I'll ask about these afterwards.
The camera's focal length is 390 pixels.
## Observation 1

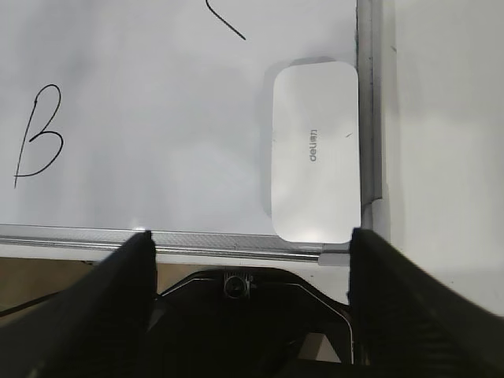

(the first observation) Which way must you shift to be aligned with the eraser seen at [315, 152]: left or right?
right
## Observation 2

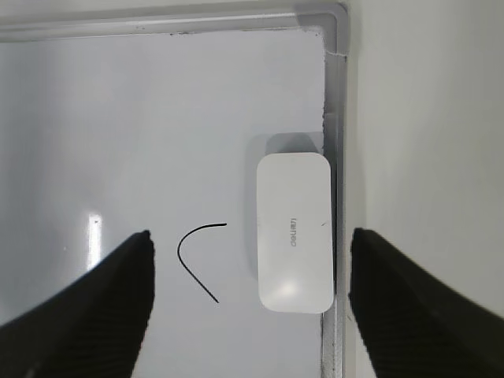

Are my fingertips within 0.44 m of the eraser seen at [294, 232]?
yep
